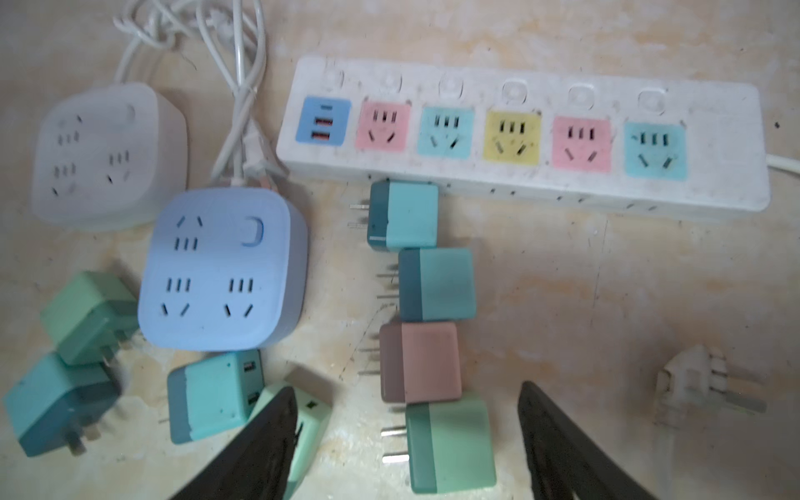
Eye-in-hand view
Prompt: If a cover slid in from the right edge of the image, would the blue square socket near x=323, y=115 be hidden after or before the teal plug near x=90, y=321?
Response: Before.

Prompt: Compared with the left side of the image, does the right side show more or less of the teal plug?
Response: Less.

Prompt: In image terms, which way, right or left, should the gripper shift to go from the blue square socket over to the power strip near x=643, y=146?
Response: Right.

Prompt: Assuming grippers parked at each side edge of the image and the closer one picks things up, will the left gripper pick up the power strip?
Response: No.

